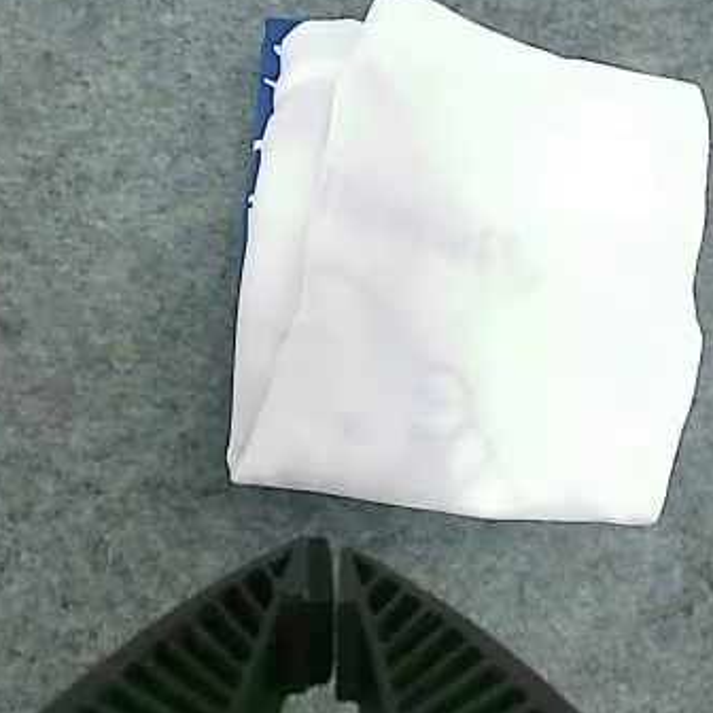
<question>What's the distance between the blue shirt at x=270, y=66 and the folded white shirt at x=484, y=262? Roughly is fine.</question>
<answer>0.11 meters</answer>
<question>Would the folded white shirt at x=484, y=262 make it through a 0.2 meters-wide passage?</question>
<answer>yes</answer>
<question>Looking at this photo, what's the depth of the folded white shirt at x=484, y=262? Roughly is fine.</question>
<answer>0.30 meters</answer>
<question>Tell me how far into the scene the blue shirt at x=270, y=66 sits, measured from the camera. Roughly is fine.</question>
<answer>0.34 meters</answer>
